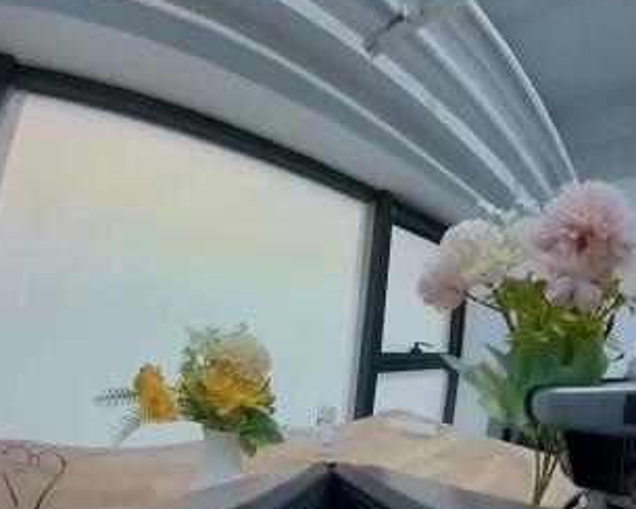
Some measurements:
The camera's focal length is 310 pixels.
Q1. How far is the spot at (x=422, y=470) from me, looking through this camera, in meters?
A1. About 0.583 meters from the camera.

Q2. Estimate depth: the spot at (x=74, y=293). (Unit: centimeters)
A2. Looks like 79.8 centimeters.

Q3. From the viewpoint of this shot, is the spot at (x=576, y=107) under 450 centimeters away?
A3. Yes.

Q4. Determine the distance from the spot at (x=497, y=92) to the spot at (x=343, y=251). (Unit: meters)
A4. Roughly 0.887 meters.

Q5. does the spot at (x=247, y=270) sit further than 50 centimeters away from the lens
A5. Yes.

